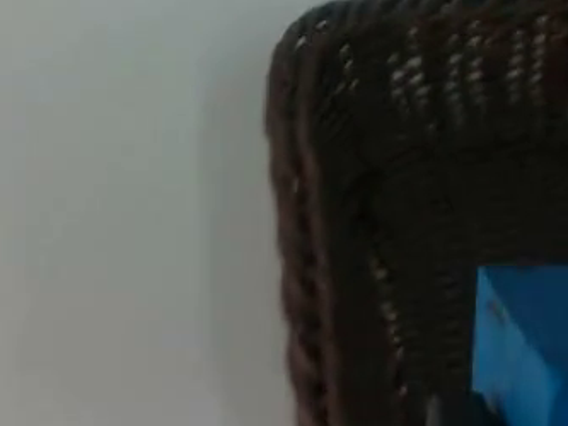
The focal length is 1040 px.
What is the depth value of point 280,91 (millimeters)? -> That's 342 millimeters.
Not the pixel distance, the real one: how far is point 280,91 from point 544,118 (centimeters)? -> It's about 11.4 centimeters.
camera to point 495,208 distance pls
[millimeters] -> About 386 millimeters.
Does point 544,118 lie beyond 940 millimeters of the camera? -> no
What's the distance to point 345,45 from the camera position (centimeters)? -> Maybe 35.6 centimeters.
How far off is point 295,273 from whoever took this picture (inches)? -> I'd say 12.5 inches.
